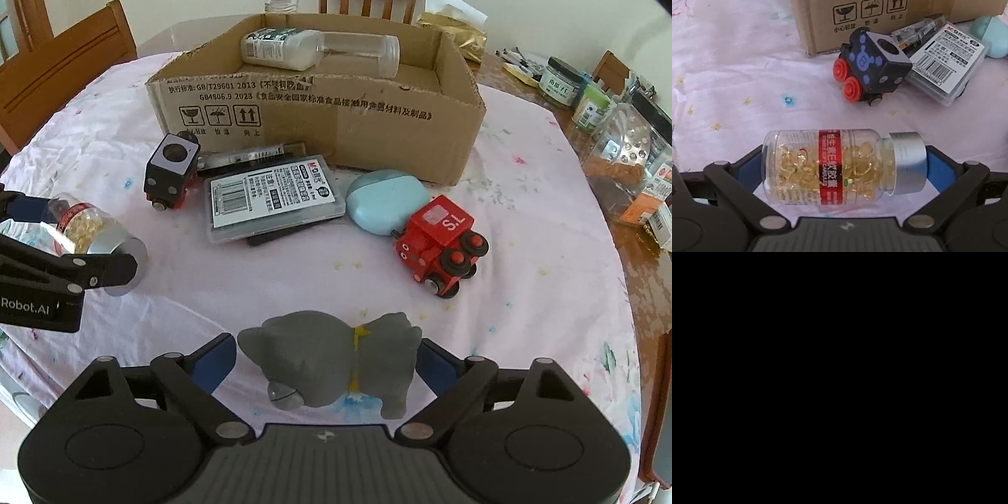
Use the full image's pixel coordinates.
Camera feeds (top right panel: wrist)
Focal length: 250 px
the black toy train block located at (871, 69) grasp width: 2 inches
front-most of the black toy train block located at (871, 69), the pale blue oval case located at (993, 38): The black toy train block
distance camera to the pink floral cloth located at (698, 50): 9 inches
